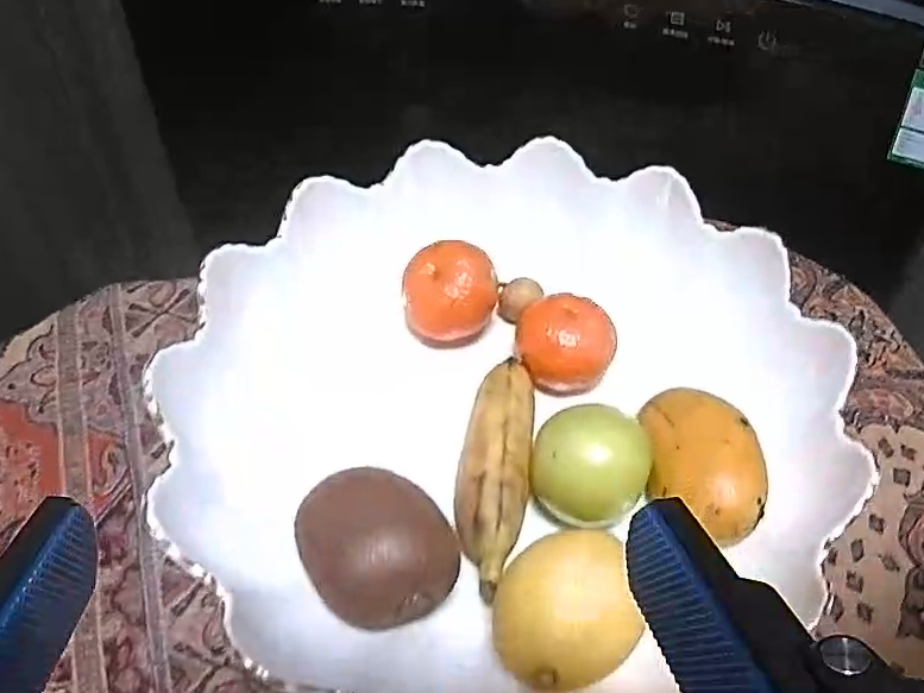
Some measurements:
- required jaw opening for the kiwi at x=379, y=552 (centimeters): 5
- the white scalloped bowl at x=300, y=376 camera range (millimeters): 332
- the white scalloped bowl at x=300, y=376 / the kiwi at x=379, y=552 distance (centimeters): 11
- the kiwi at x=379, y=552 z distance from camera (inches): 9
